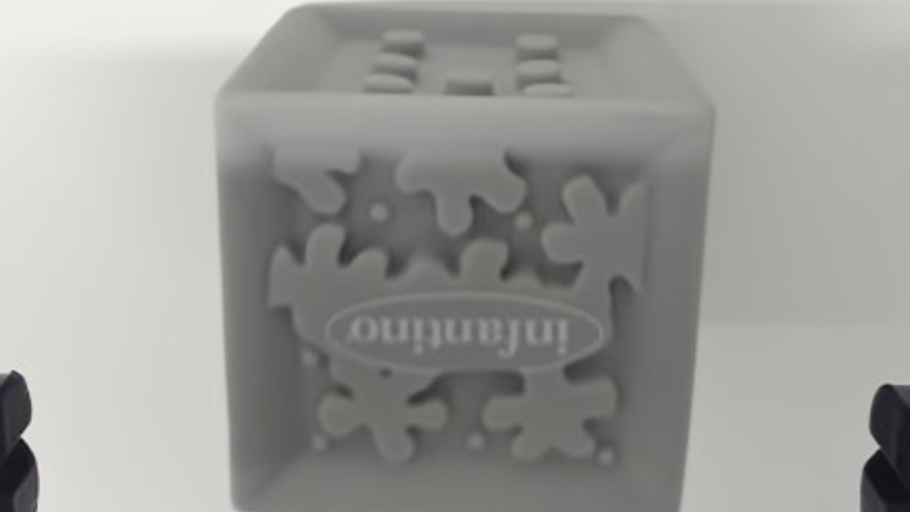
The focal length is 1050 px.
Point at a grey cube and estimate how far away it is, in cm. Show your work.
Position in the image: (465, 190)
Endpoints: (223, 254), (697, 268)
Size in the image = sqrt((697 - 223)^2 + (268 - 254)^2) = 474 px
Real size ≈ 5.4 cm
Distance = focal length * real size / size in the image = 1050 * 5.4 / 474 = 12.0 cm
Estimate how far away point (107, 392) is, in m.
0.183
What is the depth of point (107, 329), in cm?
18.0
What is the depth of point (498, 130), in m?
0.115
